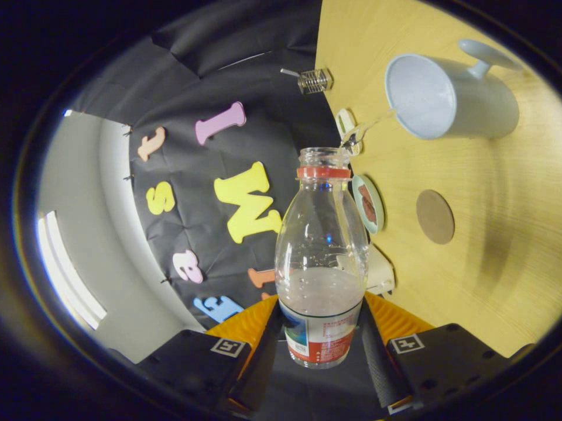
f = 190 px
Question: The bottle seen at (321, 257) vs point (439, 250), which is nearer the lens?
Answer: bottle seen at (321, 257)

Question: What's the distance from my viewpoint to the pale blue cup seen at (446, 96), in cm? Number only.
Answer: 7.9

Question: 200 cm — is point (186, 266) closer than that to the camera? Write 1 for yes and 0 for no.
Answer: 1

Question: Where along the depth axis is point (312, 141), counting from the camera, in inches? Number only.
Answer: 28.5

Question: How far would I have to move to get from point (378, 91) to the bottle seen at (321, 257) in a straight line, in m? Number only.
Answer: 0.402

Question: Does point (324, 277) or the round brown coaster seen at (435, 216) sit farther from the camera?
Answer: round brown coaster seen at (435, 216)

